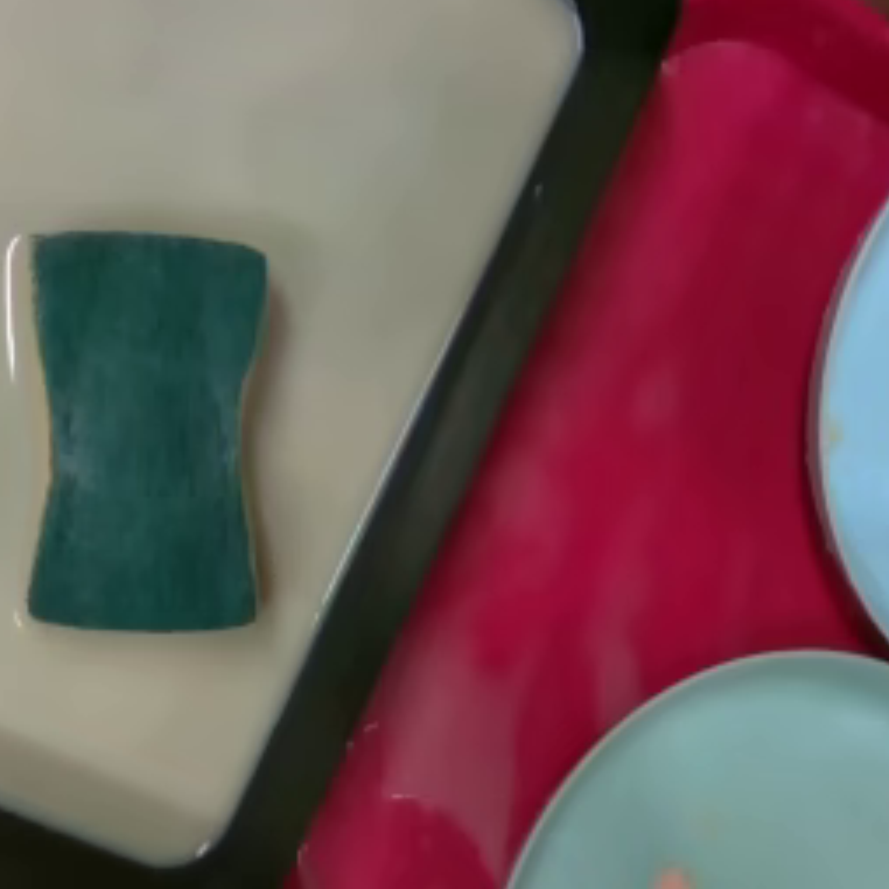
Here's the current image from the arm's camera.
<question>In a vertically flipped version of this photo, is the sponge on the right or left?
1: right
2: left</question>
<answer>2</answer>
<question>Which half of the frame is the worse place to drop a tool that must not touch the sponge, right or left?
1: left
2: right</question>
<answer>1</answer>
